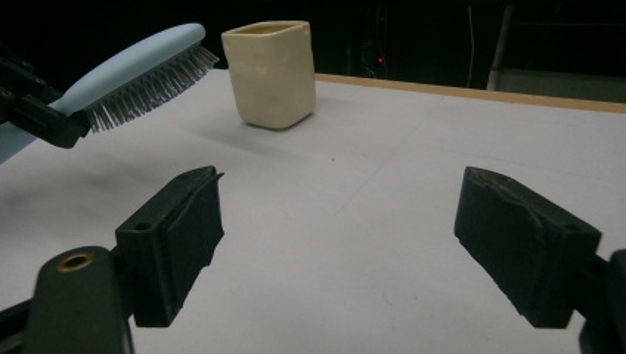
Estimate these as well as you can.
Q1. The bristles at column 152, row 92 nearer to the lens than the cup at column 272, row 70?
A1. Yes.

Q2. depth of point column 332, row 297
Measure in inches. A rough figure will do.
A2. 7 in.

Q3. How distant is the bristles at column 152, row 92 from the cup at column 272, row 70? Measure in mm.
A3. 129 mm.

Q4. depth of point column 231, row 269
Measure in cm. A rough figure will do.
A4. 21 cm.

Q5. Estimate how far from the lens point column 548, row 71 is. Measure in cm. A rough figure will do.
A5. 138 cm.

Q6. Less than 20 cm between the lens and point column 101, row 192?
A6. No.

